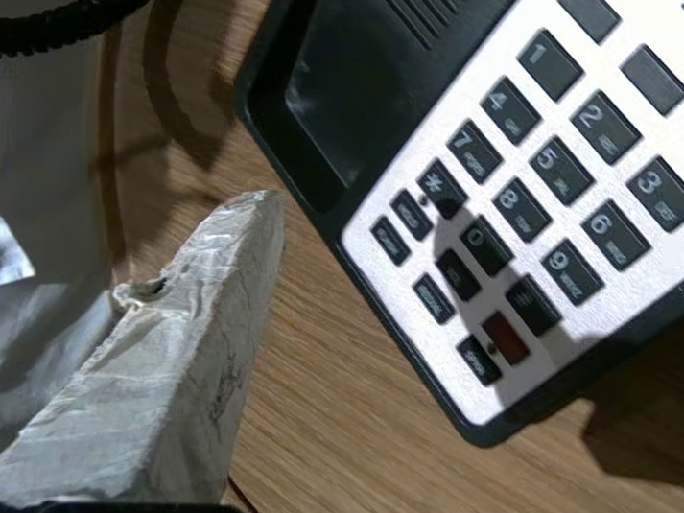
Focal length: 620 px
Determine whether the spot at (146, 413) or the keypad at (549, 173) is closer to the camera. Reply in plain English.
The spot at (146, 413), I think.
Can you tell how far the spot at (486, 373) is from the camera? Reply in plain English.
About 17.0cm from the camera.
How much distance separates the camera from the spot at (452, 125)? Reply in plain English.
Estimated at 15.8cm.
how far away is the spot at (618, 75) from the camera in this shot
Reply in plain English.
Around 12.3cm.
